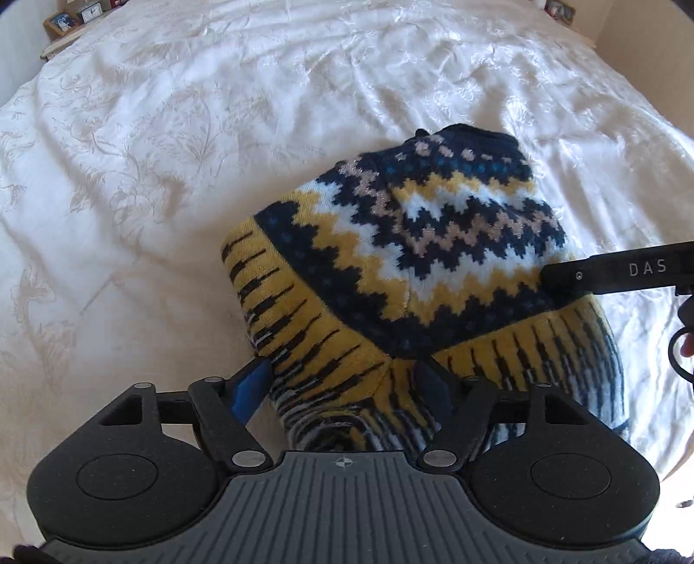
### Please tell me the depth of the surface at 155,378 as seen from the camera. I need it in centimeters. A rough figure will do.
15 centimeters

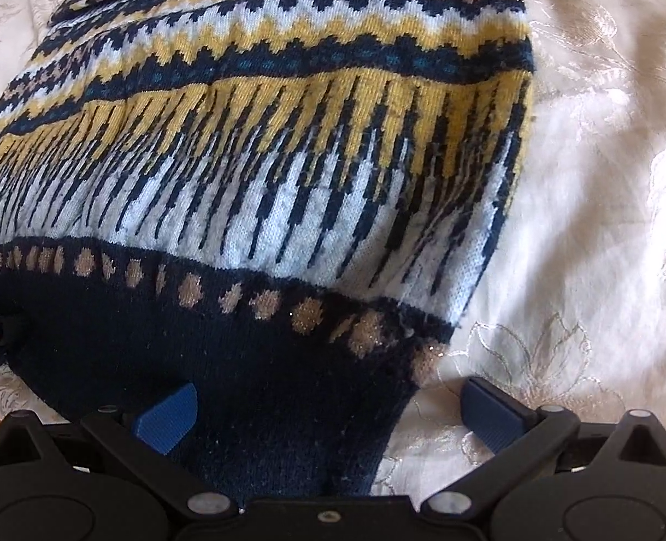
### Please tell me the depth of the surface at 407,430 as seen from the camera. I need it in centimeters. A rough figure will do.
12 centimeters

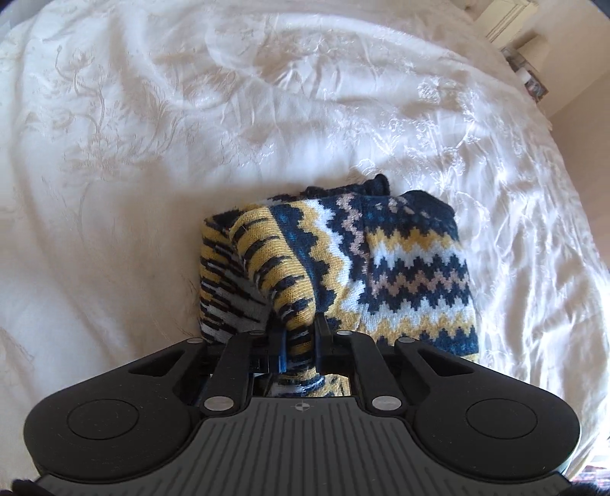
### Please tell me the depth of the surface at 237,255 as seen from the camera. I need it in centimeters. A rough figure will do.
17 centimeters

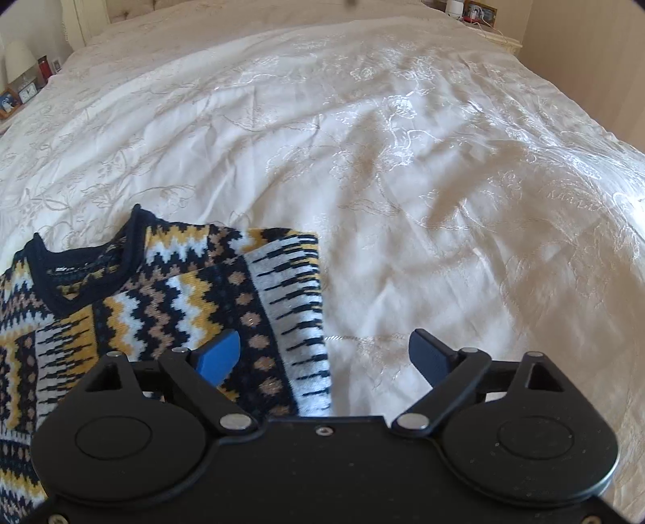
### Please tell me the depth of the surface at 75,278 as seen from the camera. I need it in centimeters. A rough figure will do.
22 centimeters

